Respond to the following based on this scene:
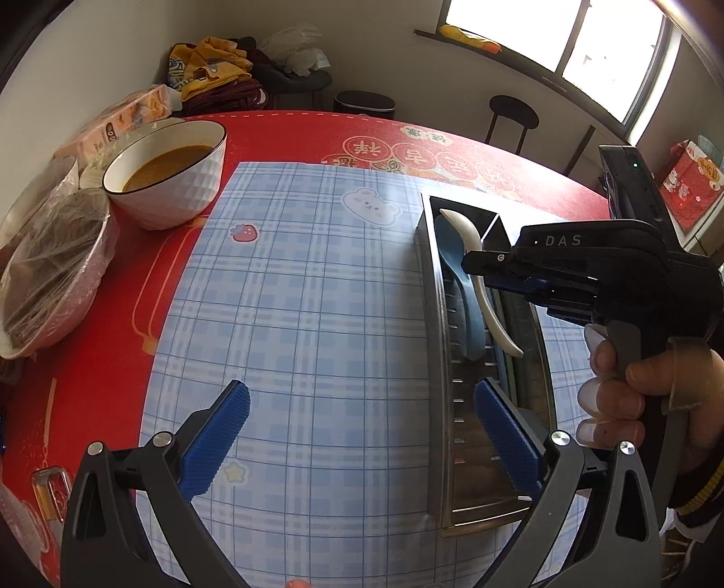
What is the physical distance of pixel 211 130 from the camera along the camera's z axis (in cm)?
24.1

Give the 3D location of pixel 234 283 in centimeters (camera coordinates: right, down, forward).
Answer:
(-10.6, -1.5, 21.9)

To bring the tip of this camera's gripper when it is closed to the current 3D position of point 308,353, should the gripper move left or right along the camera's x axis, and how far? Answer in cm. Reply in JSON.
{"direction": "left", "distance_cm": 3.7}

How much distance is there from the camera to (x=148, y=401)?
0.507 feet

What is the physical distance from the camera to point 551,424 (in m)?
0.150

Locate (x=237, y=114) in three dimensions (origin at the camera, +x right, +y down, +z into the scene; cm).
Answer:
(-22.9, -35.0, 40.1)

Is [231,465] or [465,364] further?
[465,364]

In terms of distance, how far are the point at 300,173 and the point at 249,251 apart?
13.4cm

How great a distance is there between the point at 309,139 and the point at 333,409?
367 mm

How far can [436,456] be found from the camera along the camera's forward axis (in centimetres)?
14.8

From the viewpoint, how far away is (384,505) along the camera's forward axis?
0.483 ft

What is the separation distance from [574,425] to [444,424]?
0.169 metres

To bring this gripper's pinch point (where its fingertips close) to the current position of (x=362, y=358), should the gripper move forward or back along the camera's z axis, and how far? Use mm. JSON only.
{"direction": "forward", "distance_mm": 71}

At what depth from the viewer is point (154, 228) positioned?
0.227m

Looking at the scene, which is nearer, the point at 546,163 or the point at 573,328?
the point at 573,328

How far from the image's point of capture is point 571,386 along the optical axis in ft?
0.690

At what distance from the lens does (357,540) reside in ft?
0.431

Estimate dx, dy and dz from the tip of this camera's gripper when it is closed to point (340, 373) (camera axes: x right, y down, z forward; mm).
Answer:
(-13, 17, 63)

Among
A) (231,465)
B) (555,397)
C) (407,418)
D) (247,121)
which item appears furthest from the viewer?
(247,121)

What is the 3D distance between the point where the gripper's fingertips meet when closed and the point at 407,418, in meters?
0.078

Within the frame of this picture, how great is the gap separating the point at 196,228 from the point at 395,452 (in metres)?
0.273

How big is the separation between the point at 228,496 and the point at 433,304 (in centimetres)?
20.0

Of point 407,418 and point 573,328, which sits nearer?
point 407,418

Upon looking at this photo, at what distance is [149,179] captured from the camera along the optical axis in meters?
0.227

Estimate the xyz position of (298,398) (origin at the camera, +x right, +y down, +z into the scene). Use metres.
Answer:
(-0.042, 0.067, 0.180)

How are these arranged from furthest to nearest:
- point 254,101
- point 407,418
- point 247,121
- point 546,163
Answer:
point 546,163 → point 254,101 → point 247,121 → point 407,418

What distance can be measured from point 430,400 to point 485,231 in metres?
0.196
